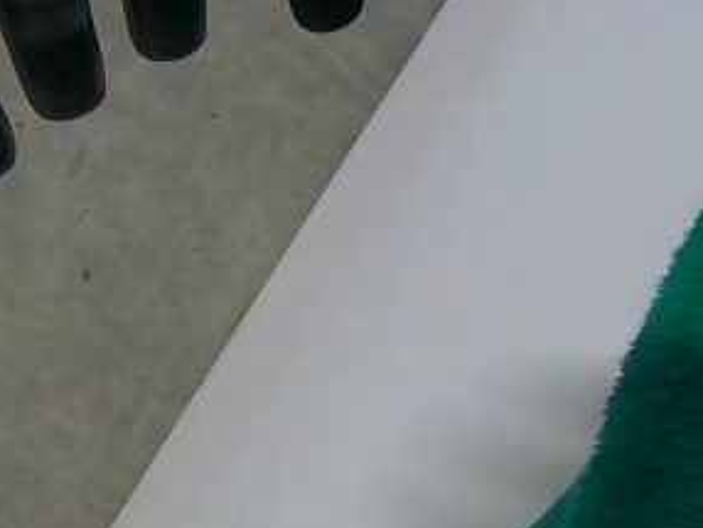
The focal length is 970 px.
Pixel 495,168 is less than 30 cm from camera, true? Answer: No
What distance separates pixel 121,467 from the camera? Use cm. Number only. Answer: 62.0
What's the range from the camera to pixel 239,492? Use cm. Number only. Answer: 45.2
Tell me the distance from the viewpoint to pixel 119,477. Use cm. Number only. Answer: 61.9
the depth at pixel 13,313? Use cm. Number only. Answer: 59.6
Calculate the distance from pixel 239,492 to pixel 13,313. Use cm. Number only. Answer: 22.5
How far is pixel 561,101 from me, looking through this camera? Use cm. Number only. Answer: 40.9
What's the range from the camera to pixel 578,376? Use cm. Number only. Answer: 27.8
